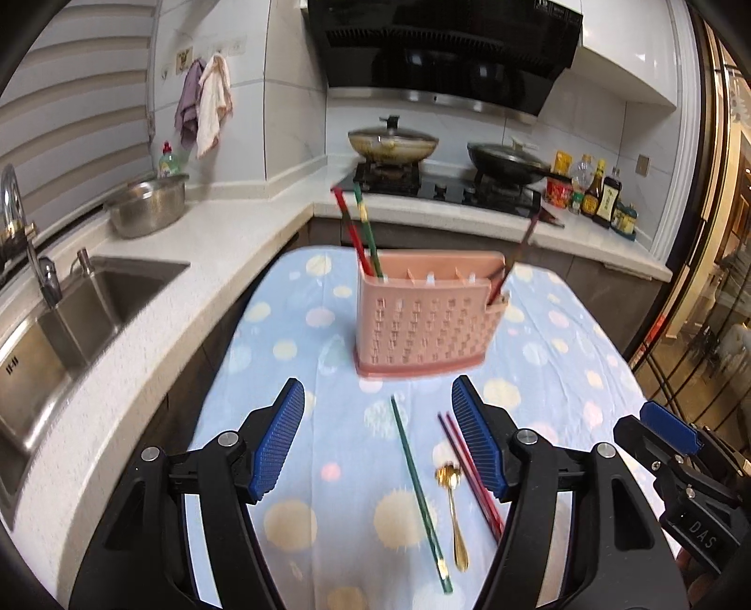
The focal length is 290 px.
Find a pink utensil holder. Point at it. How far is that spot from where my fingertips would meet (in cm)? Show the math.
Where the fingertips would meet: at (375, 379), depth ≈ 13.1 cm
Pink utensil holder: at (428, 318), depth ≈ 31.0 cm
Forward = object depth − fingertip depth = 31.0 − 13.1 = 17.9 cm
Right of the fingertips ≈ 5.7 cm
Down from the fingertips ≈ -1.9 cm
Total distance = √(forward² + right² + down²) = √(17.9² + 5.7² + (-1.9)²) = 18.9 cm
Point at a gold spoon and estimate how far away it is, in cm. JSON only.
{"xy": [447, 475], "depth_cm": 25.2}
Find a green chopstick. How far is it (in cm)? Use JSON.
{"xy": [428, 526], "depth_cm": 21.3}
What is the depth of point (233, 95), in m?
0.574
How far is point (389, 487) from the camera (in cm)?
24.7
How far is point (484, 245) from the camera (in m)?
0.762
